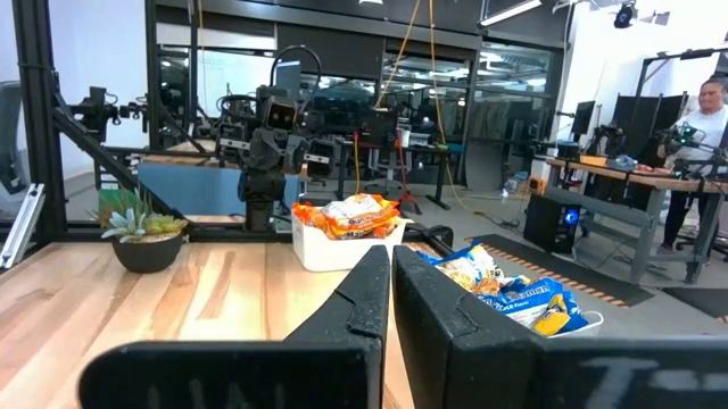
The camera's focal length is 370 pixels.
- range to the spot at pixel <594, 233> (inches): 155.2
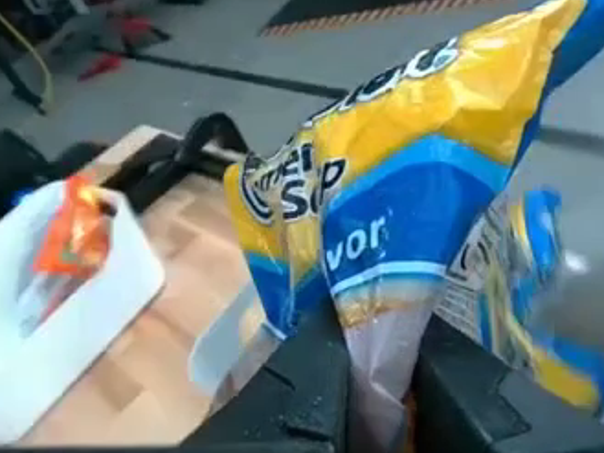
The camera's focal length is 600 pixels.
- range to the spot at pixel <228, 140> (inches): 25.0
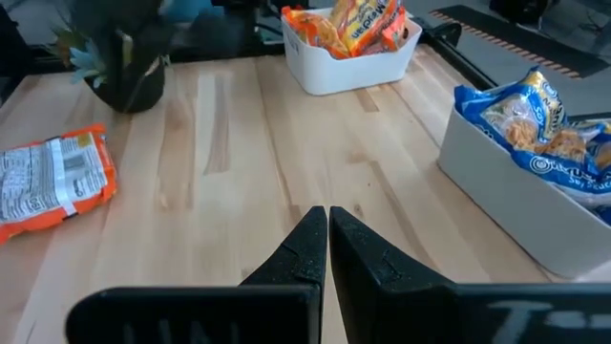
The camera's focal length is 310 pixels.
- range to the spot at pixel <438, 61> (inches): 22.3
